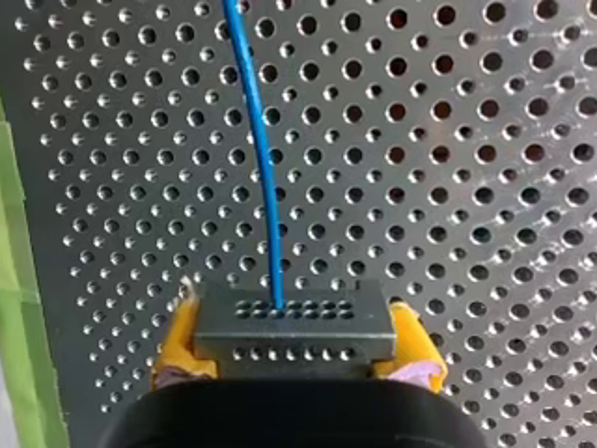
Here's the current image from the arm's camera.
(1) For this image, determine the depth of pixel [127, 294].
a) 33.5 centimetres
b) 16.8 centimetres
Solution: a)
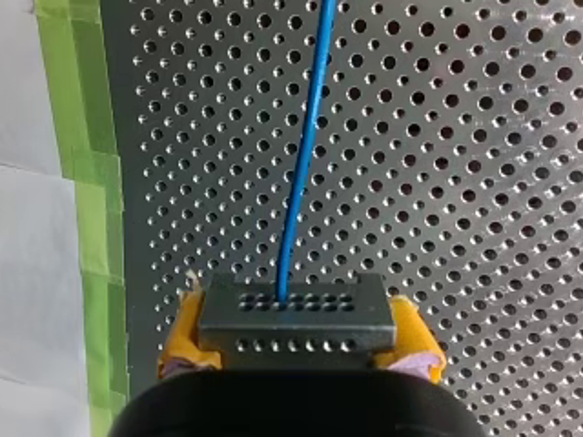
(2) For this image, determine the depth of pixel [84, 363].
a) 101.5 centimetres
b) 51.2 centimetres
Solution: b)
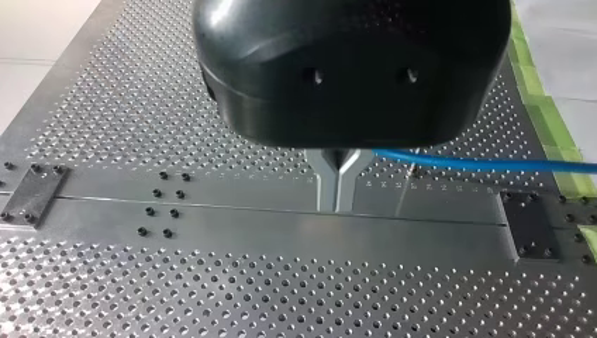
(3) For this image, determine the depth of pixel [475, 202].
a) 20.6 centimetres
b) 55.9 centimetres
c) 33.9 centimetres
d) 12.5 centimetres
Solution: b)
